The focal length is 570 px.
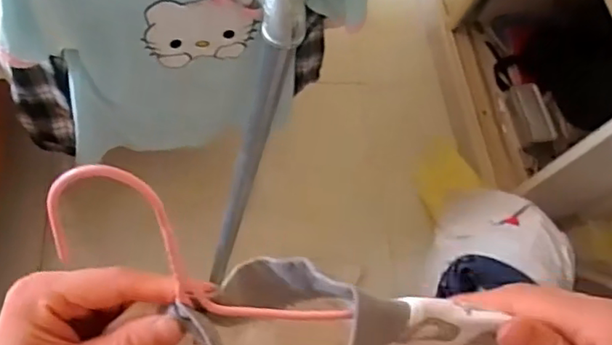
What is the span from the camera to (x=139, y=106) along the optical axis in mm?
1026

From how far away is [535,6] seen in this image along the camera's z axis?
4.810 ft

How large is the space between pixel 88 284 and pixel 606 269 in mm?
1336

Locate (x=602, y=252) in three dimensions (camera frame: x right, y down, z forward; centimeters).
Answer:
(62.8, 16.8, 138.5)

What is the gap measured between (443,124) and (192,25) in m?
0.852

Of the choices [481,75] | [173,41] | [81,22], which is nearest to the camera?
[81,22]

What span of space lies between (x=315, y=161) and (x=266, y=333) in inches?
50.41

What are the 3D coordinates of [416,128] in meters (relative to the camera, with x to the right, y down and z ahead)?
(0.275, -0.117, 1.534)

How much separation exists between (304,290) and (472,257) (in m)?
0.821

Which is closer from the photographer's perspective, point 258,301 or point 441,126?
point 258,301

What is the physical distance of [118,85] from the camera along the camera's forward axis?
875mm

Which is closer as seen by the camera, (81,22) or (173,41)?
(81,22)

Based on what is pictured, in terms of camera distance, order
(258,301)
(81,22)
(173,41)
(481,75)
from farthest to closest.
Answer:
(481,75) > (173,41) > (81,22) > (258,301)

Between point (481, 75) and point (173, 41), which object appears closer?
point (173, 41)

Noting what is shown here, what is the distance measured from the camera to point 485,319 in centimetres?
27.6

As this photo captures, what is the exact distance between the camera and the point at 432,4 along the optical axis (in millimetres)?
1532

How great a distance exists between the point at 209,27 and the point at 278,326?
596 millimetres

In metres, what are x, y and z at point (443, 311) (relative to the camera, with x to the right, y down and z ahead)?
(0.059, 0.061, 0.276)

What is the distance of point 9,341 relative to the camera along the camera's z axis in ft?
0.801

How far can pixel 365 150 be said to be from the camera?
5.195ft

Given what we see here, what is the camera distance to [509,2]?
1.460 m

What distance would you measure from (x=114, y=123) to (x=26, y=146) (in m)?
0.323

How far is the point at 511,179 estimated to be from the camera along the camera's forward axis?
138.0cm
